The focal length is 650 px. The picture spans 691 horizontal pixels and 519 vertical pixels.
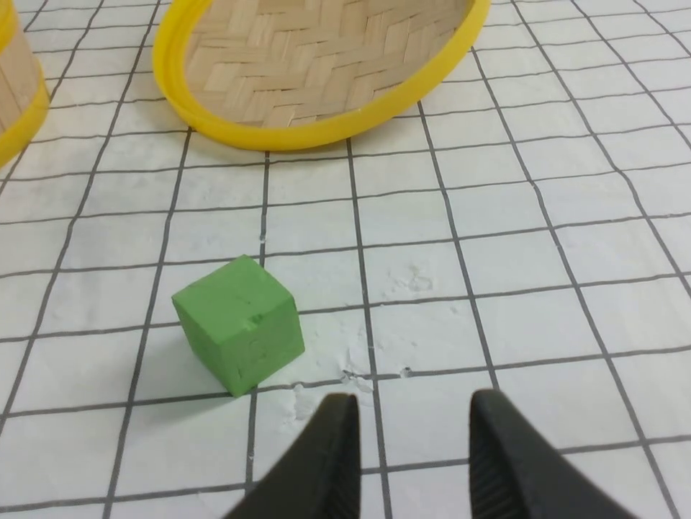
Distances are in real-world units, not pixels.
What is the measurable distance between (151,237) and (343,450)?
0.27 meters

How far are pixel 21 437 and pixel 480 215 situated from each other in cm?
22.5

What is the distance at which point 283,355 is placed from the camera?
265 millimetres

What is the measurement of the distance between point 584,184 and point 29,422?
28.2 cm

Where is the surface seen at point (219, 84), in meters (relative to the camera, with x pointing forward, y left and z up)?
(0.429, 0.080, 0.112)

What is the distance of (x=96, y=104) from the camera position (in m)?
0.44

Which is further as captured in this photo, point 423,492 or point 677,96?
point 677,96

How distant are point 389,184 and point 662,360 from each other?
166 mm

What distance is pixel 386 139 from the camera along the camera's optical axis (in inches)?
15.35

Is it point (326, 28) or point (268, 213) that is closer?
point (268, 213)

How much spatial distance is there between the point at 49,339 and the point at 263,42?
23.9cm

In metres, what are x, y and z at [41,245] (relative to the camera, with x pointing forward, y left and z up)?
(0.339, 0.151, 0.007)

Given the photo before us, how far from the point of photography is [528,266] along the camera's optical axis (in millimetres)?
302

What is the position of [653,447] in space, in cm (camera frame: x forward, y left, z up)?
(22.9, -11.1, -6.8)

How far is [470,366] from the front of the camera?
10.30 inches

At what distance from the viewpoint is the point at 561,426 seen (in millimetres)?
238

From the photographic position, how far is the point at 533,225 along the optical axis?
32.3 centimetres

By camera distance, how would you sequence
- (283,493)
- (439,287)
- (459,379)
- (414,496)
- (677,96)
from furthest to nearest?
1. (677,96)
2. (439,287)
3. (459,379)
4. (414,496)
5. (283,493)

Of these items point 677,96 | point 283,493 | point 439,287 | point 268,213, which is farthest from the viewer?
point 677,96

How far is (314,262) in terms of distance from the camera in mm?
315

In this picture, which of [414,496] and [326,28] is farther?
[326,28]

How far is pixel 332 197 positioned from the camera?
35.2 cm

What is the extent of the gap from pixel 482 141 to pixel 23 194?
0.848 ft
